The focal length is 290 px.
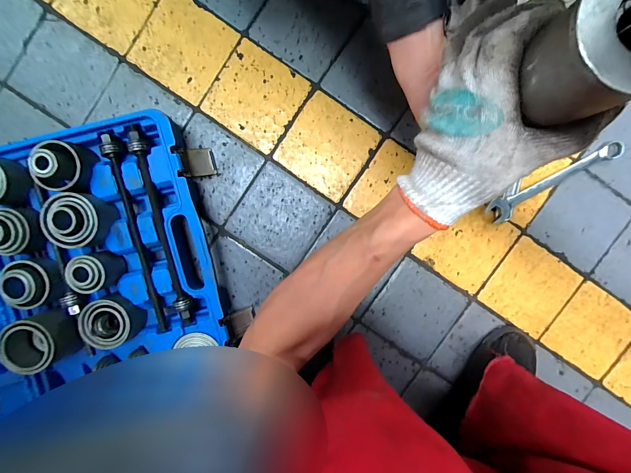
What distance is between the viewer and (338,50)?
518 millimetres

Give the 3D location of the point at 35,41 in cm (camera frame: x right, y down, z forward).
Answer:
(-46.9, -32.7, 48.8)

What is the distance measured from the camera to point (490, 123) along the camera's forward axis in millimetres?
210

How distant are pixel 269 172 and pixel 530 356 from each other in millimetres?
575

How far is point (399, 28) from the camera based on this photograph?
1.058 ft

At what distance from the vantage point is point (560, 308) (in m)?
0.56

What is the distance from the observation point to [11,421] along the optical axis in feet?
1.03

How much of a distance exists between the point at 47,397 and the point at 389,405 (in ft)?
1.26

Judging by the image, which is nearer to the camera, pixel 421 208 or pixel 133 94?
pixel 421 208

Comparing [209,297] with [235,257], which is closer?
[209,297]

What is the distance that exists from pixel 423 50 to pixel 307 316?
1.062 ft

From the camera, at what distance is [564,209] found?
54.1 cm

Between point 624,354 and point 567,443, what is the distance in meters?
0.43

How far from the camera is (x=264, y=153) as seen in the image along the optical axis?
53.0 centimetres

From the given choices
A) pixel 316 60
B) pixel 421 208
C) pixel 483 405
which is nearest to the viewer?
pixel 421 208

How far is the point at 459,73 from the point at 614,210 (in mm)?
552

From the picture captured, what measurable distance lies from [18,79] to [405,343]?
2.811ft

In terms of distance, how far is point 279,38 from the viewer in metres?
0.51

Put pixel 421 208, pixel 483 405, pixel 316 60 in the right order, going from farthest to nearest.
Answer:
pixel 316 60
pixel 483 405
pixel 421 208

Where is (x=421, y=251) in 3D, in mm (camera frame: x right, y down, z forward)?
(199, 28, 550)

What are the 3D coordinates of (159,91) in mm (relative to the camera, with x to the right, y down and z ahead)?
(-277, -258, 518)

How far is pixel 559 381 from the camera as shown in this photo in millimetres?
571

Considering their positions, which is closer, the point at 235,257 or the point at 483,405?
the point at 483,405
